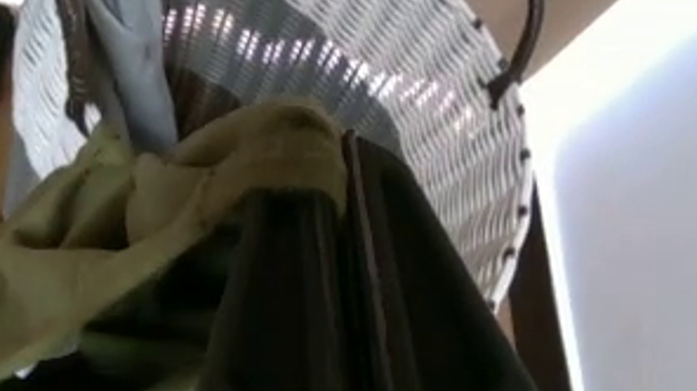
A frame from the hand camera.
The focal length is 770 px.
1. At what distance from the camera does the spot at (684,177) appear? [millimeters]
862 millimeters
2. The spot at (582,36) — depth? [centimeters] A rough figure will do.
104 centimeters
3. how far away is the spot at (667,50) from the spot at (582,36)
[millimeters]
143 millimeters
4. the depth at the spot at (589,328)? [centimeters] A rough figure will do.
93 centimeters
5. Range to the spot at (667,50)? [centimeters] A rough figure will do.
91 centimeters
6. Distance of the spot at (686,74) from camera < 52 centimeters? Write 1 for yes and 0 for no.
0
